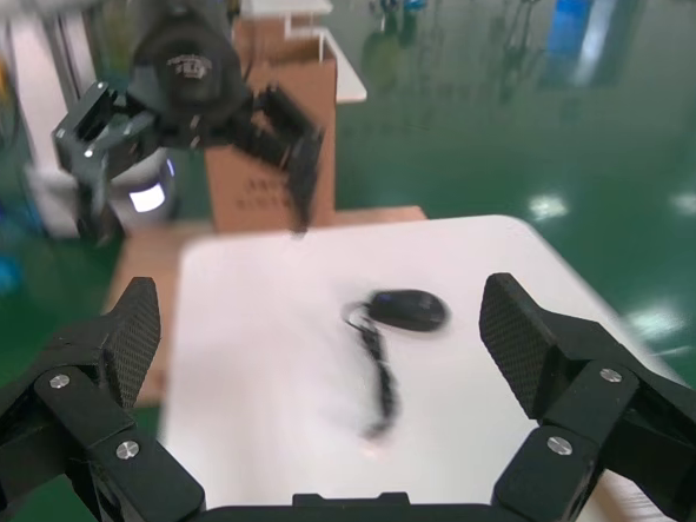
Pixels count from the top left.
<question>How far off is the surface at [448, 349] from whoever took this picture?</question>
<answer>Approx. 25.0 inches.</answer>
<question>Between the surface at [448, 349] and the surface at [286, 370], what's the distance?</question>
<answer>Approx. 7.8 inches.</answer>
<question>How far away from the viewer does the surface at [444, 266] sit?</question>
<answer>Approx. 30.3 inches.</answer>
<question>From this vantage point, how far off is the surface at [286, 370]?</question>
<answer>Approx. 23.0 inches.</answer>
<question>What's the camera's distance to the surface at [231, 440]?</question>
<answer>Approx. 19.8 inches.</answer>
